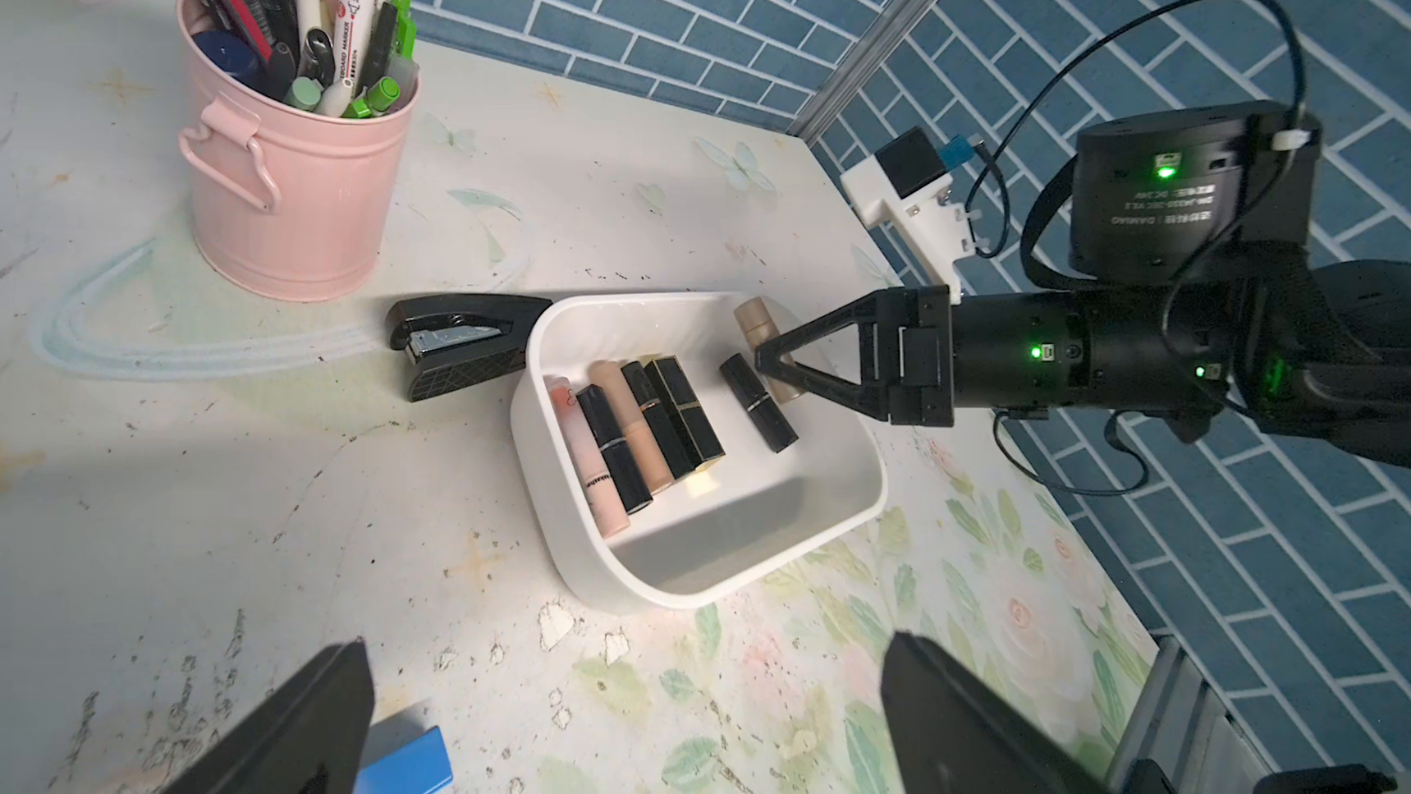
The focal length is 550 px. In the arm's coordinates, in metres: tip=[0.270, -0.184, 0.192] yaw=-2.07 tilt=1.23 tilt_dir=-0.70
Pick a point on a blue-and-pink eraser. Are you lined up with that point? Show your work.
Blue-and-pink eraser: at (402, 759)
Where the gripper would land if it went straight down: (401, 753)
Gap right in the picture ≈ 0.001 m
Gap up in the picture ≈ -0.002 m
Picture right, in the arm's axes = (cos(yaw), sin(yaw)) = (cos(-2.07), sin(-2.07)) = (-0.479, -0.878)
Picture up, in the arm's axes = (-sin(yaw), cos(yaw)) = (0.878, -0.479)
Move = gap right · picture right + gap up · picture up = 0.001 · (-0.479, -0.878) + (-0.002) · (0.878, -0.479) = (-0.002, 0.000) m
New position = tip + move = (0.270, -0.184) + (-0.002, 0.000) = (0.268, -0.184) m
Distance to move = √((-0.002)² + 0.000²) = 0.002 m
Lined up (within 0.02 m)? 0.002 < 0.02, so yes
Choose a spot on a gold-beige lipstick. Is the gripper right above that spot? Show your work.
Gold-beige lipstick: at (756, 321)
Where the gripper would land if it went straight down: (401, 753)
Gap right in the picture ≈ 0.156 m
Gap up in the picture ≈ 0.217 m
Picture right, in the arm's axes = (cos(yaw), sin(yaw)) = (cos(-2.07), sin(-2.07)) = (-0.479, -0.878)
Picture up, in the arm's axes = (-sin(yaw), cos(yaw)) = (0.878, -0.479)
Move = gap right · picture right + gap up · picture up = 0.156 · (-0.479, -0.878) + 0.217 · (0.878, -0.479) = (0.116, -0.241) m
New position = tip + move = (0.270, -0.184) + (0.116, -0.241) = (0.386, -0.425) m
Distance to move = √(0.116² + (-0.241)²) = 0.267 m
Lined up (within 0.02 m)? 0.267 ≥ 0.02, so no
